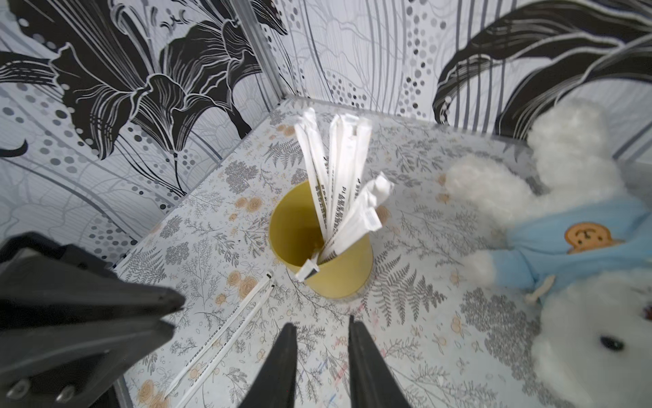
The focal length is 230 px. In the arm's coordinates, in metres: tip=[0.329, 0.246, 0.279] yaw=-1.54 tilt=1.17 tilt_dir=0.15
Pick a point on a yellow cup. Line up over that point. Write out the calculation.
Yellow cup: at (339, 278)
Where the gripper would land: (380, 383)
Gap right in the picture ≈ -0.024 m
Gap up in the picture ≈ 0.084 m
Picture right, in the arm's axes = (cos(yaw), sin(yaw)) = (cos(-1.54), sin(-1.54)) = (0.031, -1.000)
Picture up, in the arm's axes = (-sin(yaw), cos(yaw)) = (1.000, 0.031)
Move = gap right · picture right + gap up · picture up = -0.024 · (0.031, -1.000) + 0.084 · (1.000, 0.031) = (0.083, 0.027) m
Target = tip + move = (0.329, 0.246) + (0.083, 0.027) = (0.412, 0.273) m
Length of the move = √(0.083² + 0.027²) = 0.087 m
Lined up before the move (within 0.02 m)? 0.087 ≥ 0.02, so no
